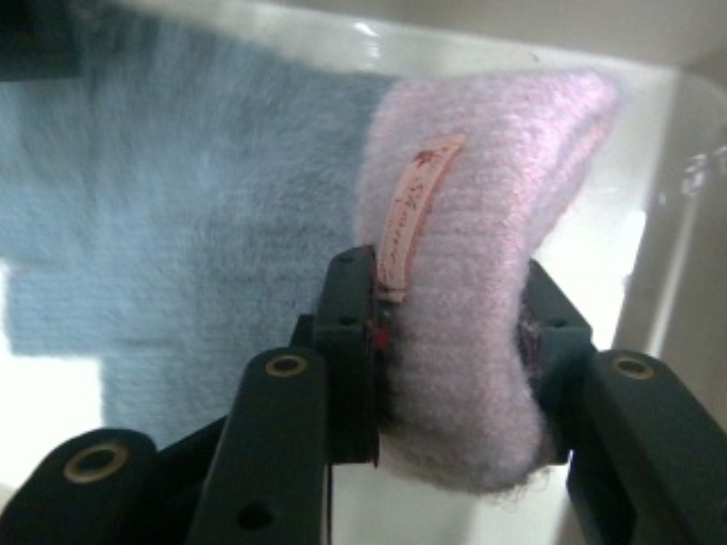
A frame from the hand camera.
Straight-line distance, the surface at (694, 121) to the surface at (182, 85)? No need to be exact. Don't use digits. fourteen centimetres
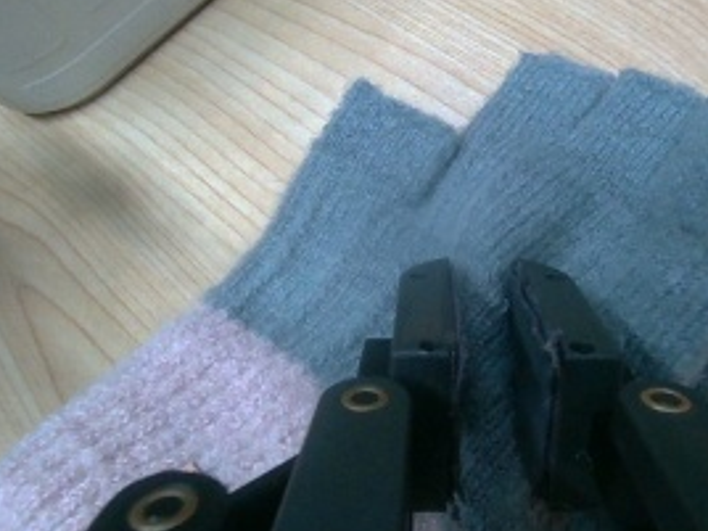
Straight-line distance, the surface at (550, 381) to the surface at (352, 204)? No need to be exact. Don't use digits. eight centimetres
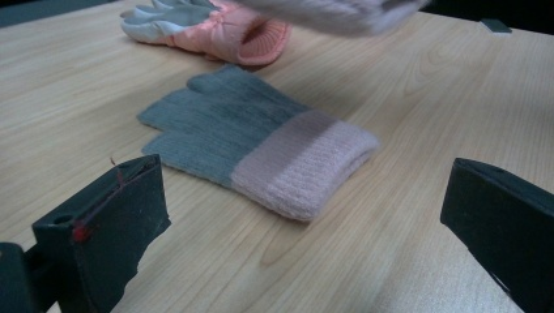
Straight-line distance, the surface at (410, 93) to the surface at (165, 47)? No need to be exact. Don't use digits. twenty-six centimetres
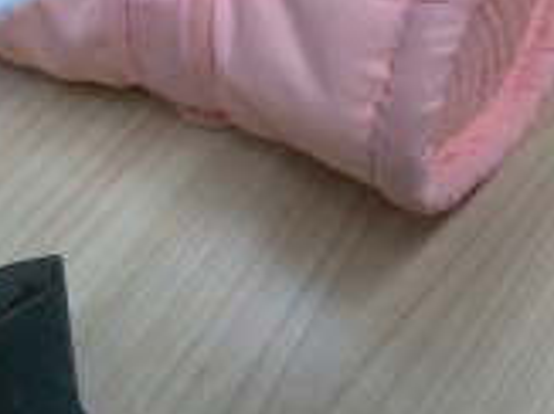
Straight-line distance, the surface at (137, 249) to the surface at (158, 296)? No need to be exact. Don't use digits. one centimetre
